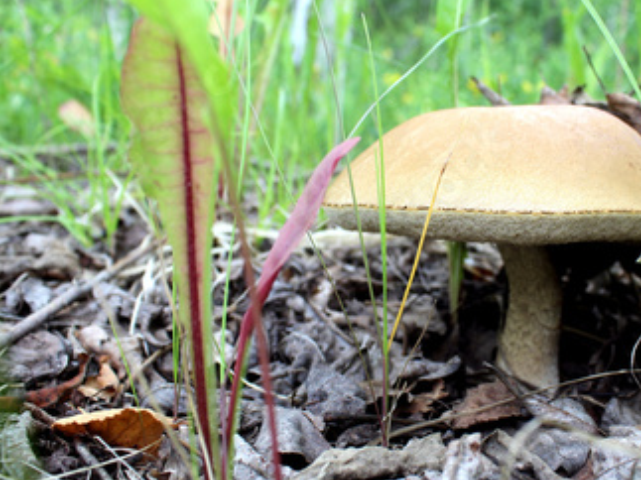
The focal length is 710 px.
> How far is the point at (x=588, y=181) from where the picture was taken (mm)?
176 millimeters.
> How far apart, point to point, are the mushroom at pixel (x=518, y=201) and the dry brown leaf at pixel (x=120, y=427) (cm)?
11.0 centimeters.
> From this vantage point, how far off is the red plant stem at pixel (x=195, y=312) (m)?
0.141 meters.
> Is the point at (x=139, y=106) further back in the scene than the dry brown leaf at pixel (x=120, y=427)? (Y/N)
N.
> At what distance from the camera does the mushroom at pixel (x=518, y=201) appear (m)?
0.171 meters.
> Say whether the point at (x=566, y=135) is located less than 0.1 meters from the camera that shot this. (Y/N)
N.
